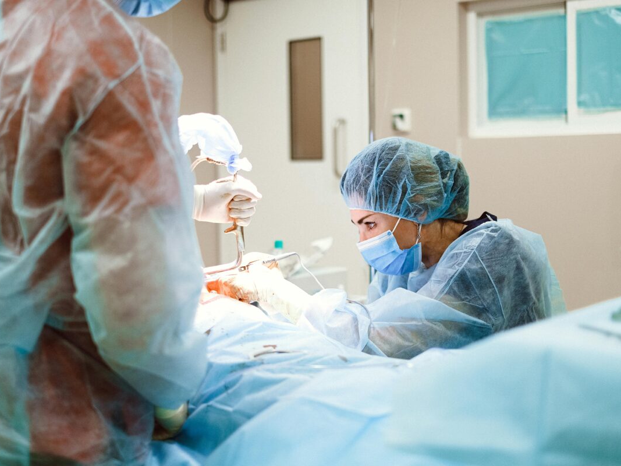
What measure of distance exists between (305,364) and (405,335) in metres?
0.50

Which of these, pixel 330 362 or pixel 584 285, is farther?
pixel 584 285

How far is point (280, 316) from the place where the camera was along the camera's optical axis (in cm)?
180

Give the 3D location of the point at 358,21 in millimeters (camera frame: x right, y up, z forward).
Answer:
(275, 1199, 3450)

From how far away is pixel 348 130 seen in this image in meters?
3.52

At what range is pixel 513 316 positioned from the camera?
1.62 m

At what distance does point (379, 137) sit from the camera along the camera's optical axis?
343cm

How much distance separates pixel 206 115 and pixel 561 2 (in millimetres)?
2190

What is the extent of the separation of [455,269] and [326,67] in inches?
89.3

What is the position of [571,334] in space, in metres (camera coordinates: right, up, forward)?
(0.29, -0.11, 0.68)

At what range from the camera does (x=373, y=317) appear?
1.57 m

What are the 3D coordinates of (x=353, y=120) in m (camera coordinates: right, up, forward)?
(0.25, 0.65, 3.51)

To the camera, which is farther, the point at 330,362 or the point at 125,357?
the point at 330,362

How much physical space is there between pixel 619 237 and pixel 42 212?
2.75 meters

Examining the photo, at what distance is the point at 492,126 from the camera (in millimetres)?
3234

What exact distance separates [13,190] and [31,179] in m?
0.03

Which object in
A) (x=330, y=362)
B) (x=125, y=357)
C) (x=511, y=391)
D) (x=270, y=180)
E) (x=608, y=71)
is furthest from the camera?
(x=270, y=180)

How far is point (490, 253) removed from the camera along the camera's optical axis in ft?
5.20

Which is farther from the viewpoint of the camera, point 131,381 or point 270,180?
point 270,180

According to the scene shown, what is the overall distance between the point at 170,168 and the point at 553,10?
9.20 feet

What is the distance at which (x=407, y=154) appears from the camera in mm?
1721

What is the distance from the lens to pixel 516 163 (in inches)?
121

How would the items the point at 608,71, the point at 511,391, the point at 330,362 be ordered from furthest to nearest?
1. the point at 608,71
2. the point at 330,362
3. the point at 511,391
